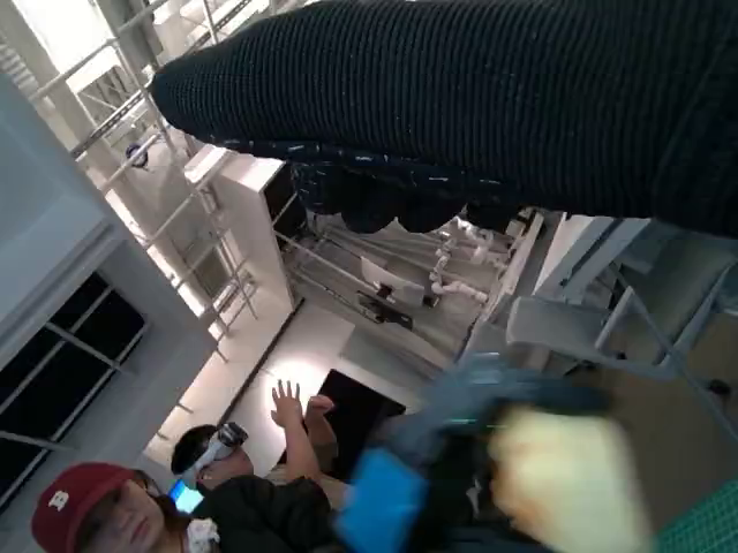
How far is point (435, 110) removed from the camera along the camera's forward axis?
0.07 m

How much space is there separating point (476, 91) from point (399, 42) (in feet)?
0.05

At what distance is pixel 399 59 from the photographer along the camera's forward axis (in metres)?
0.07

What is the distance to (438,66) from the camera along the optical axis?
0.07m

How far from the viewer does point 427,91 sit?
0.07 meters

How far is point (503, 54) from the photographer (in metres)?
0.07

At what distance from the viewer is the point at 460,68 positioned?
0.07m

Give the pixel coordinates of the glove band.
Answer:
[495,104]

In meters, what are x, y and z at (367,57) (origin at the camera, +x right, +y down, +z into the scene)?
(0.000, -0.034, 0.073)

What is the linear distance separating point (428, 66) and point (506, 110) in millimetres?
14

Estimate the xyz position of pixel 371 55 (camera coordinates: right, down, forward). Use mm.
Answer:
(1, -35, 73)

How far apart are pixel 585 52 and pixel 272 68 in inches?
1.95

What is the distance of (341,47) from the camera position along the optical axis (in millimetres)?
75

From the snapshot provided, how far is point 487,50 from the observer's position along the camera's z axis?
6.7cm
